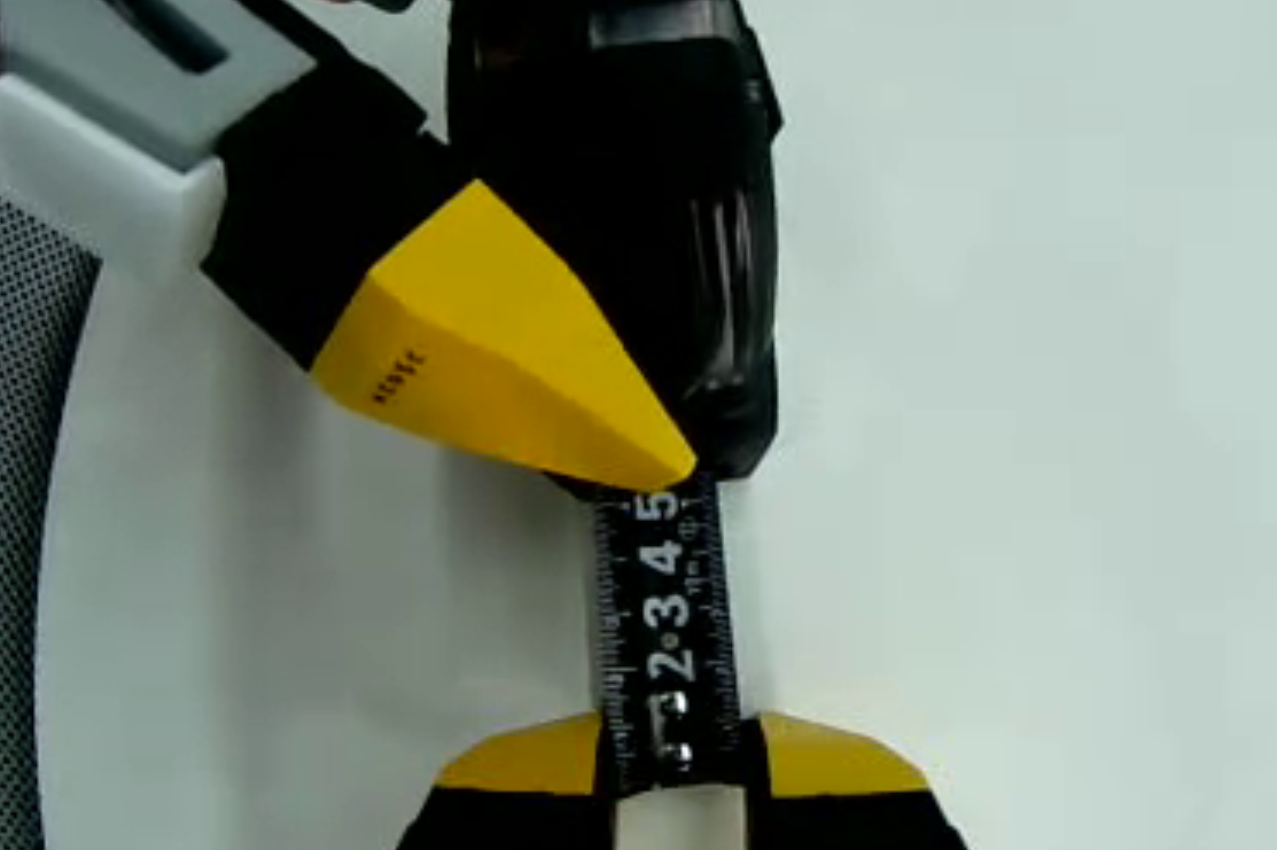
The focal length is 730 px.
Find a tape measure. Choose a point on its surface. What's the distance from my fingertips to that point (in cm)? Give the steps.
Where the fingertips would meet: at (708, 710), depth ~ 12.5 cm
Tape measure: at (666, 662), depth ~ 11.4 cm
Ahead = object depth - fingertip depth = 11.4 - 12.5 = -1.1 cm
Right of the fingertips ~ -0.8 cm
Down from the fingertips ~ -1.5 cm
Straight-line distance = sqrt(ahead**2 + right**2 + down**2) = sqrt((-1.1)**2 + (-0.8)**2 + (-1.5)**2) = 2.0 cm
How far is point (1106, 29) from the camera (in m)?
0.200
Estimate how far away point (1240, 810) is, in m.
0.104
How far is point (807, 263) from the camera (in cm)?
16.5
